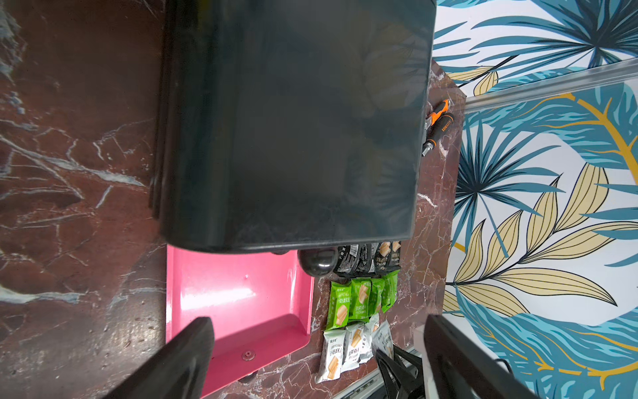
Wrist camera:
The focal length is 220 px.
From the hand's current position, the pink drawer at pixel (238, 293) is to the left.
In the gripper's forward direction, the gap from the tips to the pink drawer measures 5.5 inches.
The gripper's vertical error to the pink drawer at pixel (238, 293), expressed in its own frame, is 5.6 inches down.
